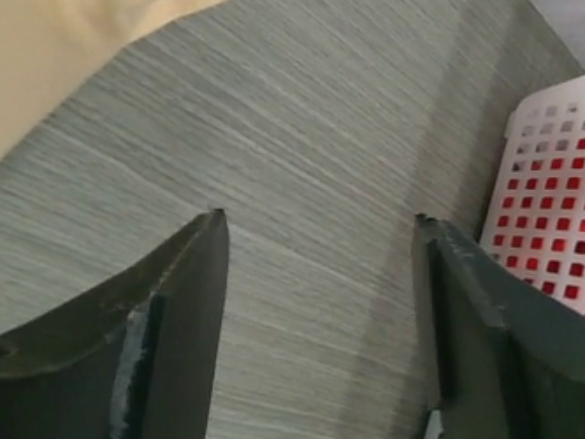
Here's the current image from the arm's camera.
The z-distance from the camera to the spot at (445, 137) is 0.354 metres.
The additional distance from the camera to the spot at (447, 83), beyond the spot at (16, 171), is 0.130 metres.
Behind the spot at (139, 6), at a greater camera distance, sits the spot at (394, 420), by 0.134 metres.
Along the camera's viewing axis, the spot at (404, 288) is 0.348 metres out.
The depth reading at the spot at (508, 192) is 0.363 metres.
